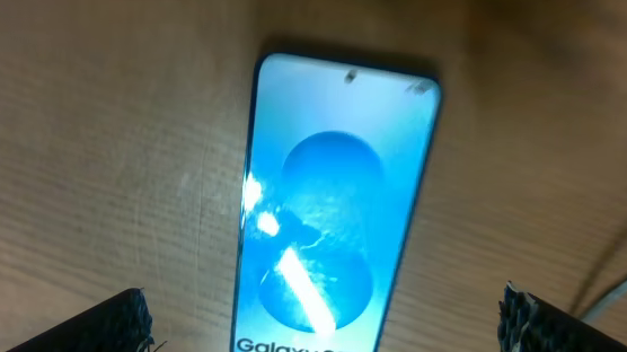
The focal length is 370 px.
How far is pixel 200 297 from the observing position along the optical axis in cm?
18.6

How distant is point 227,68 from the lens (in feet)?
0.494

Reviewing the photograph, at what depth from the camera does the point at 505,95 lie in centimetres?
14.9

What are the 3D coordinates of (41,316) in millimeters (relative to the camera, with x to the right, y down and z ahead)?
(-141, 73, 193)

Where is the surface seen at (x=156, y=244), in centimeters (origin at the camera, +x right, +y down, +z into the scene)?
(-7.5, 3.3, 17.7)

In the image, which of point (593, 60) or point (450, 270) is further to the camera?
point (450, 270)

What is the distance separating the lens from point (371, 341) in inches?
7.11

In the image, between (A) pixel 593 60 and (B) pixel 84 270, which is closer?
(A) pixel 593 60

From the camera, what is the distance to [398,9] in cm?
14.1

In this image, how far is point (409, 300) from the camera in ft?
0.597

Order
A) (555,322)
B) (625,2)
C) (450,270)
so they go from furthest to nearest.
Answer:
(450,270), (625,2), (555,322)

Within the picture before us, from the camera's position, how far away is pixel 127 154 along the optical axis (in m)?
0.163

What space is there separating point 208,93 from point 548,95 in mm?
142

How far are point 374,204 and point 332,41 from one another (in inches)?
2.71

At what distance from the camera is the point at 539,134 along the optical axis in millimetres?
154

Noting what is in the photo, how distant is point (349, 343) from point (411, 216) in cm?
7.4

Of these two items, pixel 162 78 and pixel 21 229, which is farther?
pixel 21 229

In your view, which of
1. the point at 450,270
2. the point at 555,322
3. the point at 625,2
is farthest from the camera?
the point at 450,270

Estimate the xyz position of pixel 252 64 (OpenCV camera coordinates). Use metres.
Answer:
(-0.025, -0.045, 0.150)

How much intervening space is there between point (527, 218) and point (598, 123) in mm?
50

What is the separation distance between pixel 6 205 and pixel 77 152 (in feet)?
0.152

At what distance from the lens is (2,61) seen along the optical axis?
153mm

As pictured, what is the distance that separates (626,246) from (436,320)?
98 millimetres
